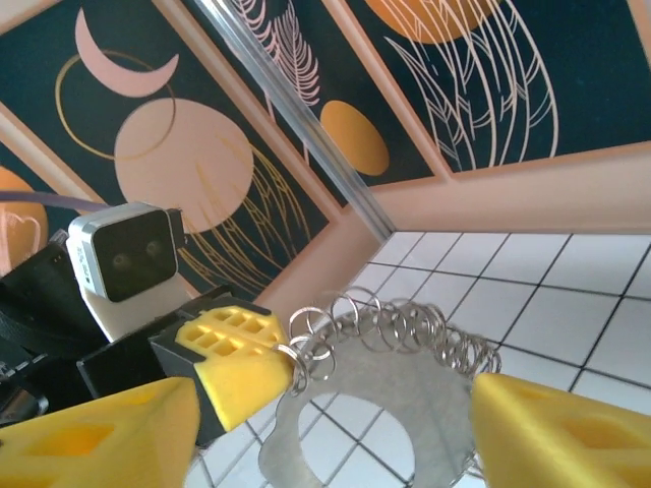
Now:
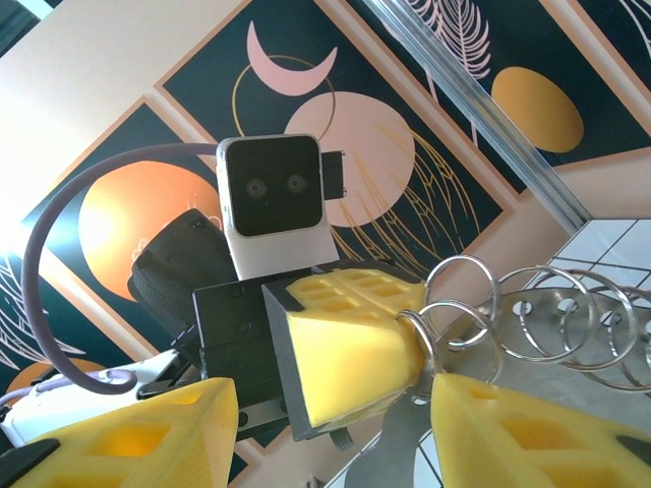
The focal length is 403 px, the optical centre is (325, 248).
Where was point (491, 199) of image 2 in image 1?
[320, 212]
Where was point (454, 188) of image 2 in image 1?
[288, 200]
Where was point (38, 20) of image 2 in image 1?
out of view
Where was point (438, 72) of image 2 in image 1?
[276, 95]
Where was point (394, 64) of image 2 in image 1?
[235, 80]
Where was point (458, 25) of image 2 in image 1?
[293, 57]
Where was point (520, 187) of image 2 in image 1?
[343, 202]
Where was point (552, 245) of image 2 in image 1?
[368, 252]
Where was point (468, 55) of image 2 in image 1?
[301, 84]
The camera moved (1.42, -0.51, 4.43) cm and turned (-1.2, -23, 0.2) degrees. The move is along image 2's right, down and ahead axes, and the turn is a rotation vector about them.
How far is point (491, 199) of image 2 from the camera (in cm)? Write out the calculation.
In image 1: (320, 212)
Lens distortion: small
With the camera's turn undone = (320, 212) rotated by (1.2, 23, -0.2) degrees = (490, 200)
Disparity in x = 490 - 491 = -1 px, too small to triangulate
Depth: about 78.3 cm
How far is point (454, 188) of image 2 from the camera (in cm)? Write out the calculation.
In image 1: (288, 200)
Lens distortion: small
With the camera's turn undone = (288, 200) rotated by (1.2, 23, -0.2) degrees = (454, 189)
Disparity in y = 189 - 188 = 1 px, too small to triangulate
Depth: about 77.6 cm
